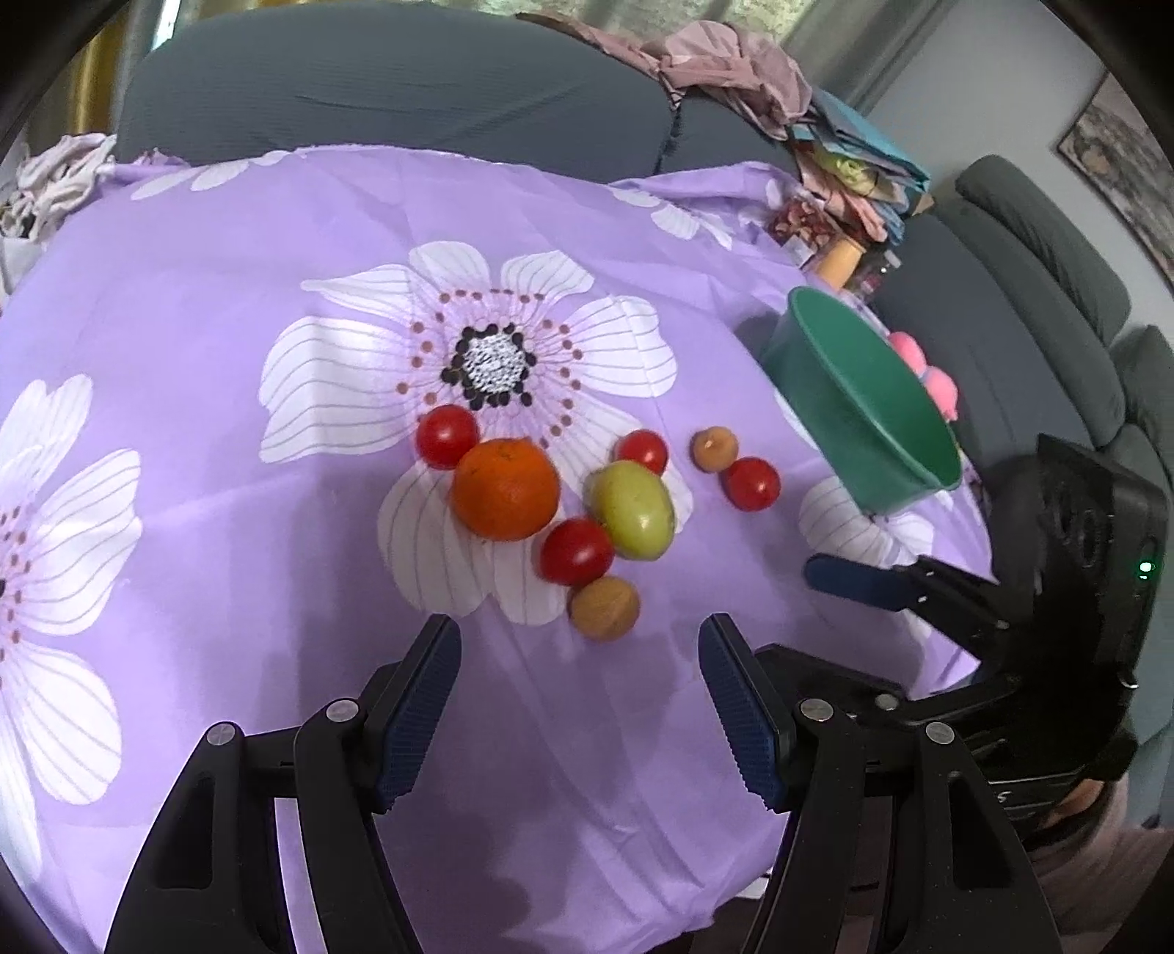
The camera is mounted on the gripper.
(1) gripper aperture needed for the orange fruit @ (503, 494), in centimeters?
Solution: 4.2 cm
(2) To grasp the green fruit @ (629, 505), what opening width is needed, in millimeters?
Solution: 32 mm
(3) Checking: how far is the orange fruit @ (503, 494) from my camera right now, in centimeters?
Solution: 16.3 cm
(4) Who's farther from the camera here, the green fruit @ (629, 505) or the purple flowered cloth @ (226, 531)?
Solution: the green fruit
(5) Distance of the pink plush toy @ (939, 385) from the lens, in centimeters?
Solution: 54.1 cm
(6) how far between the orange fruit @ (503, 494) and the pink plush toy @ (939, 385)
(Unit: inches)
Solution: 28.8 in
